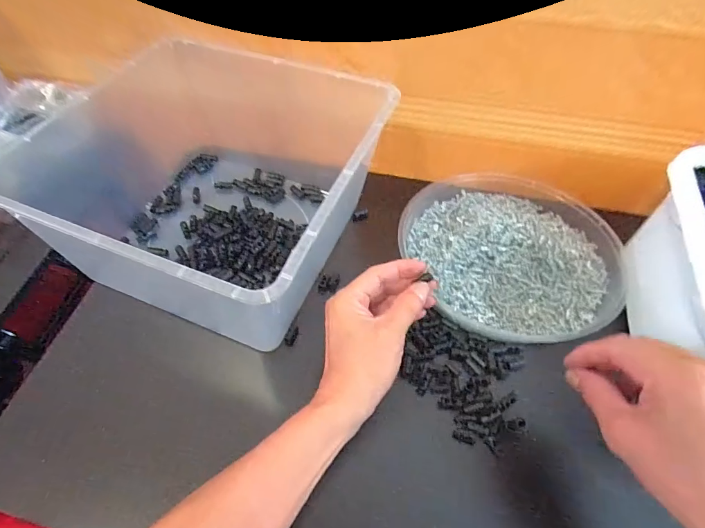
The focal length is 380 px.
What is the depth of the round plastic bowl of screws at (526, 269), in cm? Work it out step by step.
Opposite edges: (400, 255), (623, 255)
Actual size ≈ 24.6 cm
Size in the image = 623 − 400 = 223 px
Distance from the camera = focal length × actual size / size in the image = 380 × 24.6 / 223 = 41.9 cm
